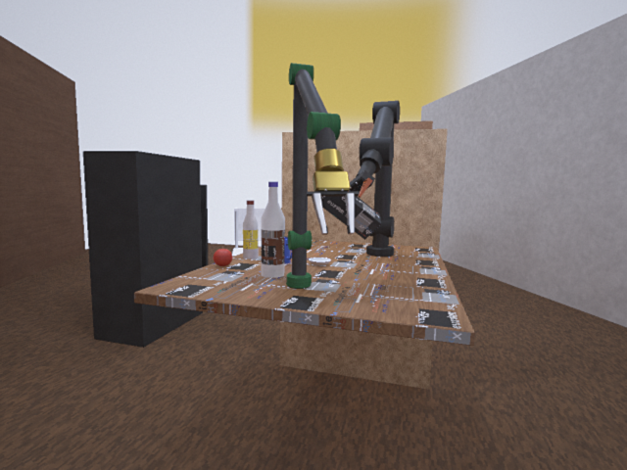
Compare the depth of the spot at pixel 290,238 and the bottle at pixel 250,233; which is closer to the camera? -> The spot at pixel 290,238 is closest.
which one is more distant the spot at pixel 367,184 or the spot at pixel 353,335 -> The spot at pixel 353,335 is the farther one.
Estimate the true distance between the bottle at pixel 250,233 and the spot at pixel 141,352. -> It comes to 1.41 m.
